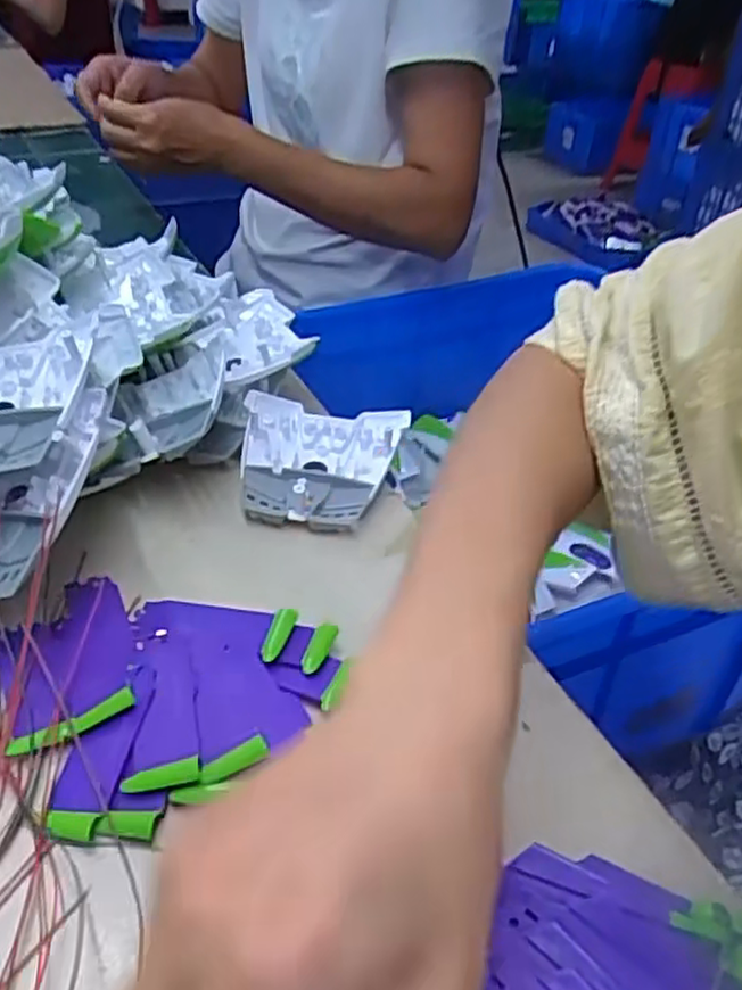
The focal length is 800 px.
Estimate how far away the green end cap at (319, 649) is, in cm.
37.0
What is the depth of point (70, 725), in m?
0.332
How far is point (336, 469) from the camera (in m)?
0.478
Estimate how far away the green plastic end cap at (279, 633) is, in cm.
37.2
